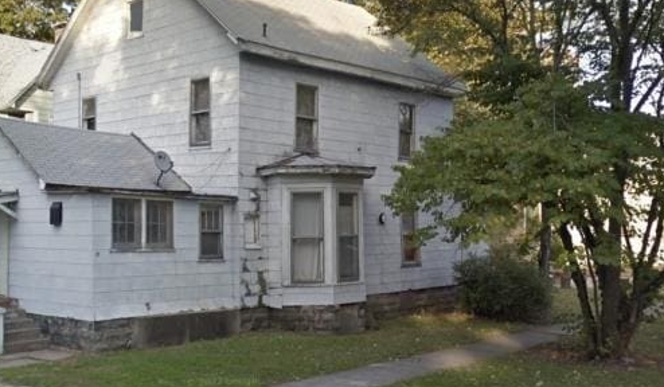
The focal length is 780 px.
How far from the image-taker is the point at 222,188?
1579 centimetres

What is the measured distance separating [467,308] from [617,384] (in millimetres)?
8204

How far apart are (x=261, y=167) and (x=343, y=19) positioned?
6.43 metres

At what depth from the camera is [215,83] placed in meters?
16.0

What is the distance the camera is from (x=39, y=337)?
13.8 meters

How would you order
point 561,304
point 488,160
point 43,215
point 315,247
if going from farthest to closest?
point 561,304 > point 315,247 > point 43,215 > point 488,160

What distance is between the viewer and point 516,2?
15.3m

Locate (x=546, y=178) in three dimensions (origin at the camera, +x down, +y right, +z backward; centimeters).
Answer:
(-24, 300, -1127)

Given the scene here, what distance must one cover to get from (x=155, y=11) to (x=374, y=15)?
6851mm

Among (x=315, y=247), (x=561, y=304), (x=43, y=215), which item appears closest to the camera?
(x=43, y=215)

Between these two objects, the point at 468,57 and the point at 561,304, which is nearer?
the point at 468,57

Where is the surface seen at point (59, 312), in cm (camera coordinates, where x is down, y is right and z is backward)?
(208, -480, -1357)

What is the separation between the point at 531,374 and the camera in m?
12.4

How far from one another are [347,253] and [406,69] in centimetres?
565

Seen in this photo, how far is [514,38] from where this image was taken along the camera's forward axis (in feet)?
54.3

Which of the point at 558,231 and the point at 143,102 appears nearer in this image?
the point at 558,231

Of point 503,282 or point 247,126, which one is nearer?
point 247,126

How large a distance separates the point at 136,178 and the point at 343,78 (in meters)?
5.68

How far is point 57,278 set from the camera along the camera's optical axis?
537 inches

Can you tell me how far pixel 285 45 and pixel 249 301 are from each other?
5.42m

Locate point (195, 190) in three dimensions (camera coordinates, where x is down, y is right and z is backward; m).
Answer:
(-0.08, -2.85, -16.08)

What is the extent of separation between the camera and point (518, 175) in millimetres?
11185

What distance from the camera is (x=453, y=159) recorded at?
39.5 ft
